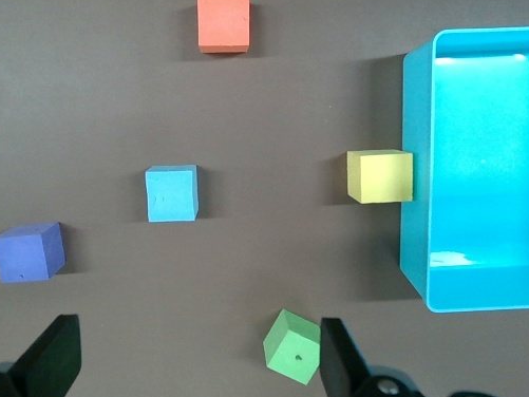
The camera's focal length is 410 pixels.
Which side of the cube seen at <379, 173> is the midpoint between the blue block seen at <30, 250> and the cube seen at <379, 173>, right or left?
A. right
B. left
B

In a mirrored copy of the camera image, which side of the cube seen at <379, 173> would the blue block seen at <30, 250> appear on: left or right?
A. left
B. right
B

